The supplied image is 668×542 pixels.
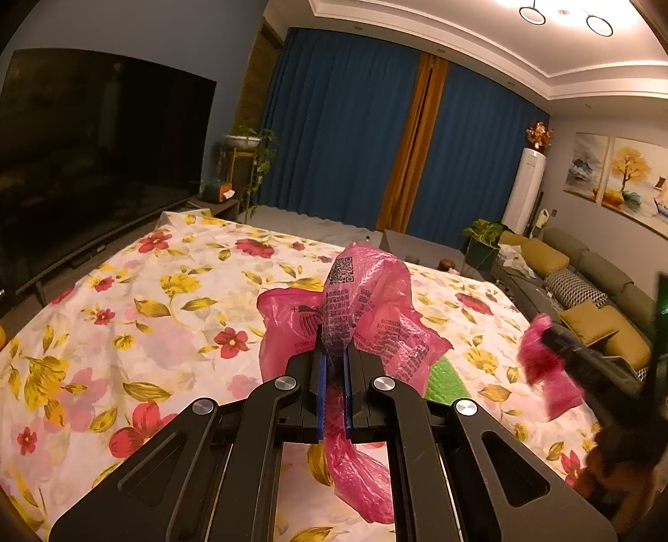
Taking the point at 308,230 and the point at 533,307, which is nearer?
the point at 533,307

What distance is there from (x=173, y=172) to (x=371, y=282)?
1591 mm

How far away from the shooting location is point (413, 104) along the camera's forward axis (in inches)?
99.80

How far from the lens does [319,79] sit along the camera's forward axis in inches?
97.84

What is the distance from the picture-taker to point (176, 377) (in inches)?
7.60

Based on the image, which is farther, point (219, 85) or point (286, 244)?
point (219, 85)

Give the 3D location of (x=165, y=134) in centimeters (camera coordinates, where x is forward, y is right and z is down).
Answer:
(105.1, -88.9, -71.8)

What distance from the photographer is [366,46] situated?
2.263m

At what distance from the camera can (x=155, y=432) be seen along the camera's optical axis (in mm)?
139

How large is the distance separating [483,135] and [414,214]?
137.5 cm

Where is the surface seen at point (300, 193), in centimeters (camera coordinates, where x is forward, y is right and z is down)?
(307.8, -39.7, -93.4)

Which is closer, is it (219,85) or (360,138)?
(219,85)

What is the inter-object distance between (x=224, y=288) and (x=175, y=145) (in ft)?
4.411

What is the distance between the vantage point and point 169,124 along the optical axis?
1048 millimetres

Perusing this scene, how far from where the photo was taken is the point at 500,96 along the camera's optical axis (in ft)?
7.500

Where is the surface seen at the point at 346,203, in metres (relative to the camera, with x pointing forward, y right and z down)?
(3.096, 0.150, -0.804)

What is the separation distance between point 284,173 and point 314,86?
1.126 m

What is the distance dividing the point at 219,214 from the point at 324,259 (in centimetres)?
152.3

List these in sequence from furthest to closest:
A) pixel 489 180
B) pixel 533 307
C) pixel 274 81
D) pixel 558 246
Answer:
pixel 489 180 > pixel 274 81 > pixel 558 246 > pixel 533 307

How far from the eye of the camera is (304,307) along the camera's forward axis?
0.427 feet

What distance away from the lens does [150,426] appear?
14.1cm

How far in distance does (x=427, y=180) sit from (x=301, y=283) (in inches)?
116.43

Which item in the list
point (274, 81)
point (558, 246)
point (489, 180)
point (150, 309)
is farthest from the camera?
point (489, 180)
